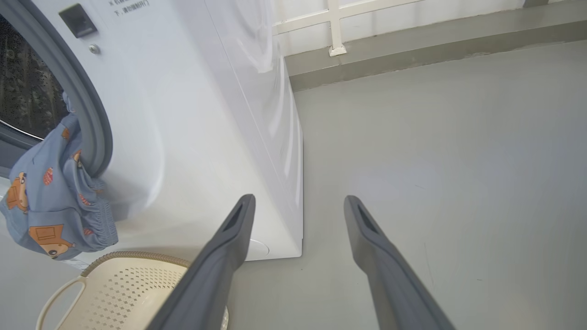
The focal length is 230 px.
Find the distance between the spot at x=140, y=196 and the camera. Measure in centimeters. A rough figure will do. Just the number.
32

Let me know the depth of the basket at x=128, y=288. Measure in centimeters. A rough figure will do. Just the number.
45

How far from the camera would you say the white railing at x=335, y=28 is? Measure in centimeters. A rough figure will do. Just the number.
81

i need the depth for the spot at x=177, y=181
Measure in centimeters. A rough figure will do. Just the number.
28

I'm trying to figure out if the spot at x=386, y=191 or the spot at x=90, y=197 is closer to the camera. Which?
spot at x=90, y=197

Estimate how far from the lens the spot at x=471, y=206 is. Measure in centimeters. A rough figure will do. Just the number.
43

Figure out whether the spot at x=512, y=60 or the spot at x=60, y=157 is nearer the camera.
spot at x=60, y=157

